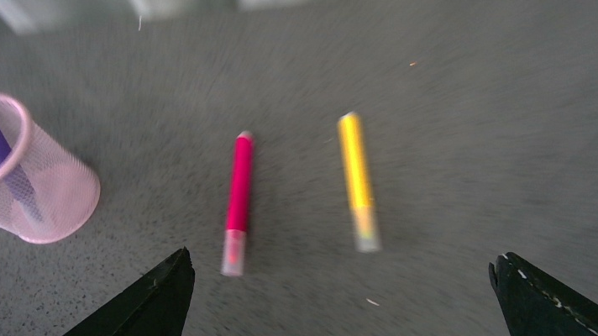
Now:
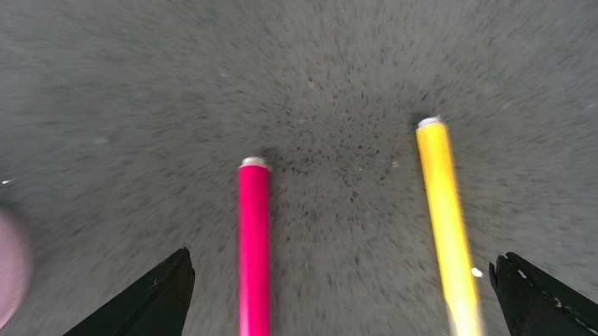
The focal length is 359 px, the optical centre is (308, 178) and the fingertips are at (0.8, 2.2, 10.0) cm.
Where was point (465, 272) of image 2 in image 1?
[364, 195]
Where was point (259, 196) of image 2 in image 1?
[246, 156]
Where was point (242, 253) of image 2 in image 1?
[232, 187]
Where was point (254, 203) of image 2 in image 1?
[242, 159]
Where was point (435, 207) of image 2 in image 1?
[348, 164]
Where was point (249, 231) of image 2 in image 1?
[238, 175]
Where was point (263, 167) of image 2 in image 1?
[249, 139]
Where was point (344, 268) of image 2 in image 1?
[293, 195]
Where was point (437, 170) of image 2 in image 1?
[351, 145]
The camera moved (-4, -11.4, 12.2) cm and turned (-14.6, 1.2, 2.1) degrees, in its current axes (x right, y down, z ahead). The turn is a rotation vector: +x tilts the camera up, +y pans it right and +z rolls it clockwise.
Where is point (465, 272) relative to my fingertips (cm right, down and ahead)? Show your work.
Same point in image 1: (364, 195)
Lens distortion: small
With the camera's turn undone = (364, 195) rotated by (14.6, -1.2, -2.1) degrees = (356, 101)
Disparity in y = 101 - 272 = -171 px
Pixels from centre = 101 - 178 = -77 px
Depth = (focal length × move down - pixels from centre × move ahead) / disparity = (359 × (-11.4) - (-77) × 12.2) / (-171) = (-4092.6 - (-939.4)) / (-171) = -3153.2 / (-171) = 18.4 cm
Right of the camera ≈ 8.2 cm
Down from the camera ≈ 4.9 cm
Offset = (right, down, depth) - fingertips = (8.2, 4.9, 18.4) - (0.8, 2.2, 10.0) = (7.4, 2.7, 8.4) cm
If I closed now, would that point be between the fingertips? no
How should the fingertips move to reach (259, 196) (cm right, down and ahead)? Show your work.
Same point in image 1: (246, 156)
Lens distortion: small
With the camera's turn undone = (246, 156) rotated by (14.6, -1.2, -2.1) degrees = (232, 63)
Disparity in y = 63 - 196 = -133 px
Pixels from centre = 63 - 178 = -115 px
Depth = (focal length × move down - pixels from centre × move ahead) / disparity = (359 × (-11.4) - (-115) × 12.2) / (-133) = (-4092.6 - (-1403)) / (-133) = -2689.6 / (-133) = 20.2 cm
Right of the camera = (x - centre x) × depth / focal length = (259 - 308) × 20.2 / 359 = -2.8 cm
Down from the camera = (y - centre y) × depth / focal length = (196 - 178) × 20.2 / 359 = 1.0 cm
Offset = (right, down, depth) - fingertips = (-2.8, 1.0, 20.2) - (0.8, 2.2, 10.0) = (-3.6, -1.2, 10.2) cm
If I closed now, would that point be between the fingertips? no
